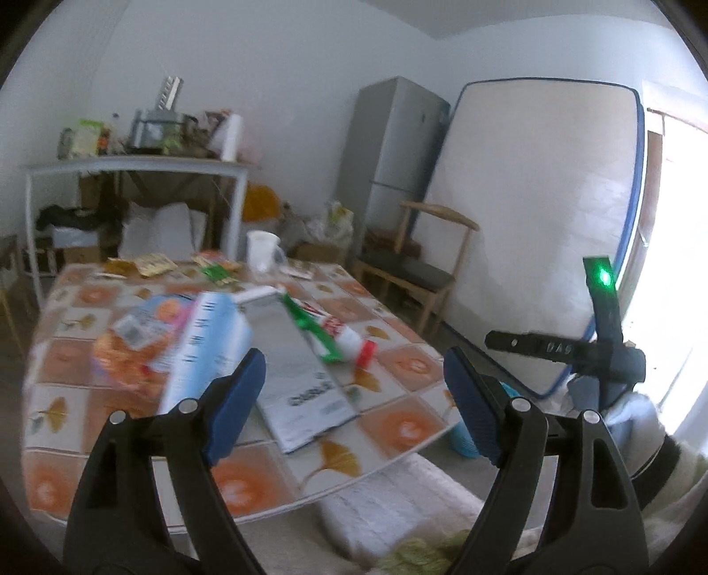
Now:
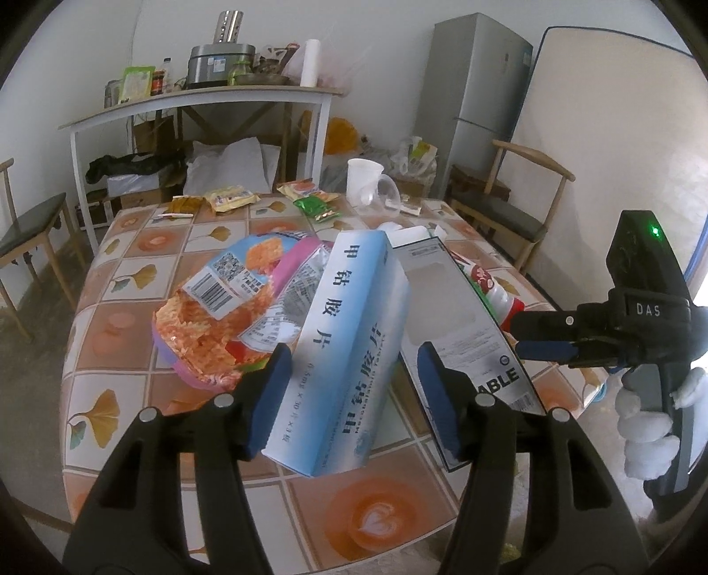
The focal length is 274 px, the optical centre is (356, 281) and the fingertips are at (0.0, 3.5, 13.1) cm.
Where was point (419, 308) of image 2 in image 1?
[259, 344]
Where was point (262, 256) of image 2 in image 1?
[166, 311]
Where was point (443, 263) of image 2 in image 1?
[279, 312]
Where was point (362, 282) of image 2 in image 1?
[215, 326]
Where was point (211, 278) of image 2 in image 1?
[131, 323]
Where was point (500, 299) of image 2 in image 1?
[348, 341]
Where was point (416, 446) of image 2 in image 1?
[266, 445]
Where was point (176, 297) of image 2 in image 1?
[107, 333]
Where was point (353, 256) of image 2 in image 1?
[210, 309]
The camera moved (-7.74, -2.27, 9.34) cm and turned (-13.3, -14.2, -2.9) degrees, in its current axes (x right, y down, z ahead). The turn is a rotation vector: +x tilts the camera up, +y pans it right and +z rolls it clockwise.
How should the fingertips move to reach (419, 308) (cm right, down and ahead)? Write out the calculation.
Match in image 1: (259, 344)
Lens distortion: too large to triangulate
Estimated depth ≈ 20.4 cm
Right of the camera = (x - centre x) × depth / focal length = (419 - 356) × 20.4 / 274 = 4.7 cm
Down from the camera = (y - centre y) × depth / focal length = (308 - 281) × 20.4 / 274 = 2.0 cm
Offset = (right, down, depth) - fingertips = (4.7, 2.0, 20.4) - (0.0, 3.5, 13.1) = (4.7, -1.5, 7.3) cm
If I closed now, would that point be between the fingertips? no
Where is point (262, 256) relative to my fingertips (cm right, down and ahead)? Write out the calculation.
Match in image 1: (166, 311)
Lens distortion: too large to triangulate
Estimated depth ≈ 23.4 cm
Right of the camera ≈ -8.4 cm
Down from the camera ≈ -2.2 cm
Offset = (right, down, depth) - fingertips = (-8.4, -2.2, 23.4) - (0.0, 3.5, 13.1) = (-8.4, -5.7, 10.3) cm
If I closed now, would that point be between the fingertips? no
